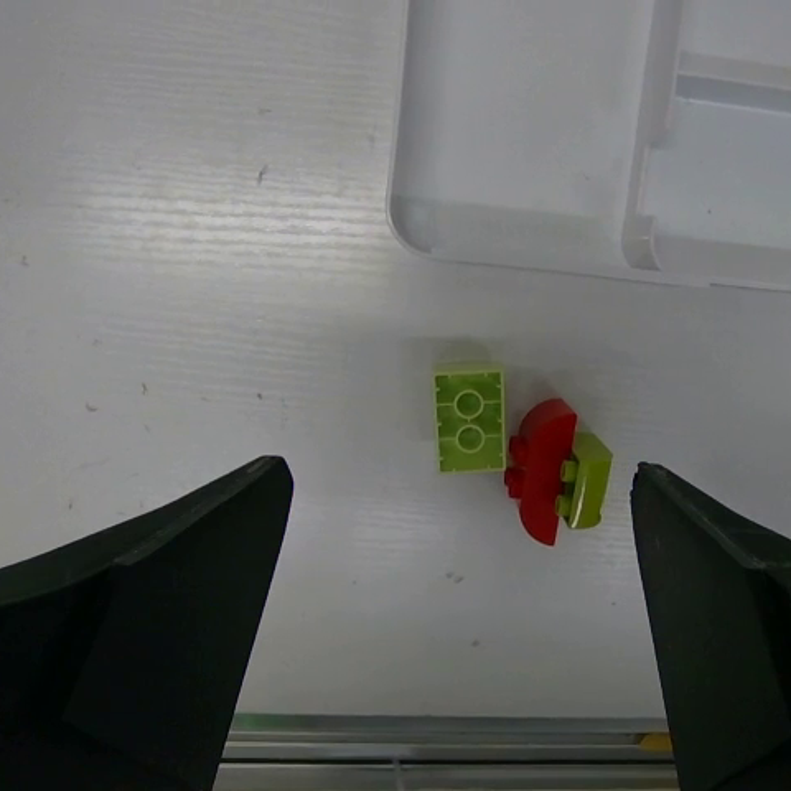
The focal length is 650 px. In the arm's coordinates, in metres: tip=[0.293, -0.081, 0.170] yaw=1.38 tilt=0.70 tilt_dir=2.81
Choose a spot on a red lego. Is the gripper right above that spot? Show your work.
Red lego: pixel (539, 449)
Where the gripper would land: (429, 379)
Offset right in the picture ≈ 0.047 m
Offset up in the picture ≈ -0.030 m
Picture right, in the arm's axes = (cos(yaw), sin(yaw)) = (cos(1.38), sin(1.38)) = (0.190, 0.982)
Picture up, in the arm's axes = (-sin(yaw), cos(yaw)) = (-0.982, 0.190)
Move = offset right * picture right + offset up * picture up = 0.047 * (0.190, 0.982) + (-0.030) * (-0.982, 0.190) = (0.038, 0.040) m
Goal = tip + move = (0.293, -0.081) + (0.038, 0.040) = (0.331, -0.041) m
Distance to move = sqrt(0.038^2 + 0.040^2) = 0.055 m
Lined up (within 0.02 m)? 0.055 >= 0.02, so no
